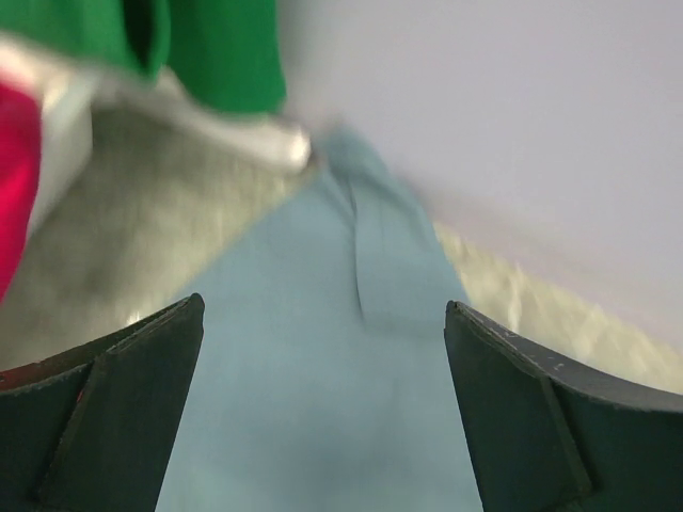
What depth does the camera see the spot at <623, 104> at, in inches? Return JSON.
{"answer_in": 8.3}
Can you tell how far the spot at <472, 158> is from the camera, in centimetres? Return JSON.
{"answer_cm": 29.2}
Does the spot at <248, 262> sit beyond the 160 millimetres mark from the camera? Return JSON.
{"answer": true}
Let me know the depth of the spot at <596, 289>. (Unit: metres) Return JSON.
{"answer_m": 0.373}
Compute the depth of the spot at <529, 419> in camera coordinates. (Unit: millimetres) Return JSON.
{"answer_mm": 83}
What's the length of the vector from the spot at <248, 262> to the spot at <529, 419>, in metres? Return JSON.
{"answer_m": 0.274}
